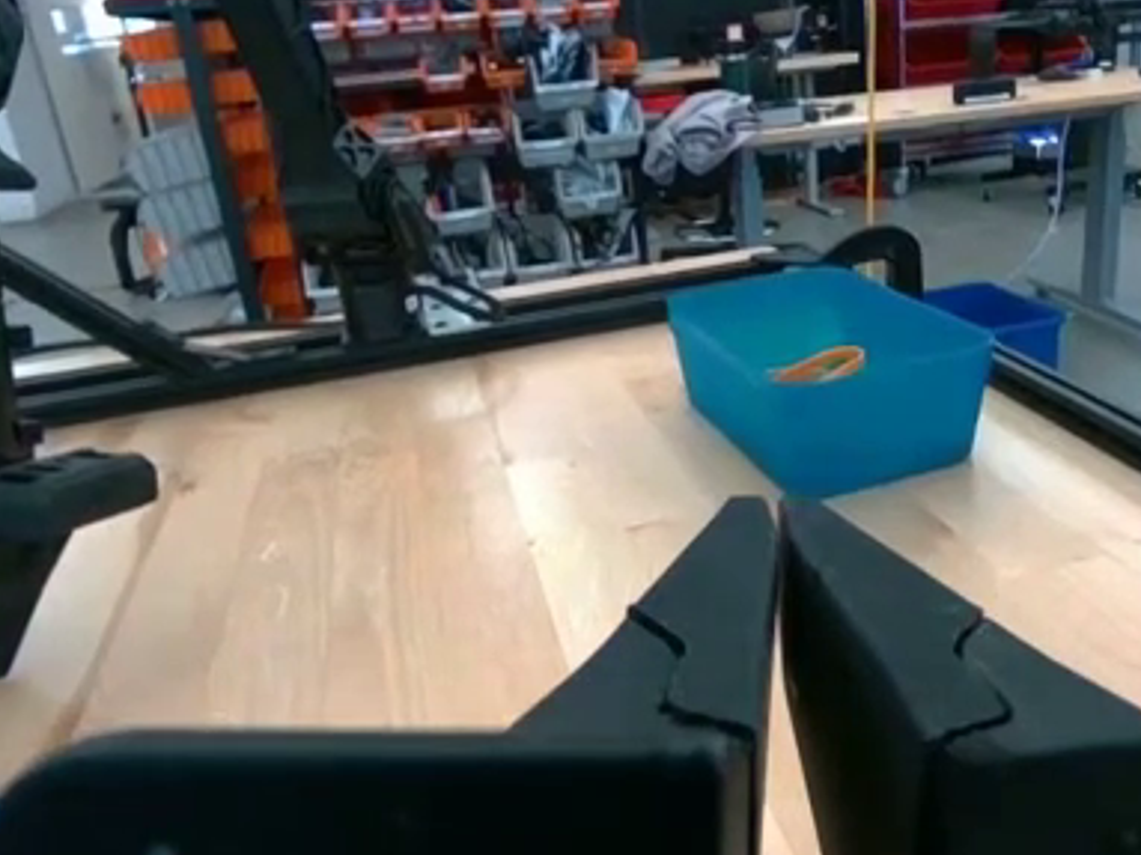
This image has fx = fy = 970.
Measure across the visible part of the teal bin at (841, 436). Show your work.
Real span ≈ 17.5 cm
Opposite edges: (696, 406), (991, 347)
Span in pixels = √((991 − 696)² + (406 − 347)²) = 301 px
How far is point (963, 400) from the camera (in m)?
0.494
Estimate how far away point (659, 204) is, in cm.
266.7
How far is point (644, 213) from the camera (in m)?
2.378
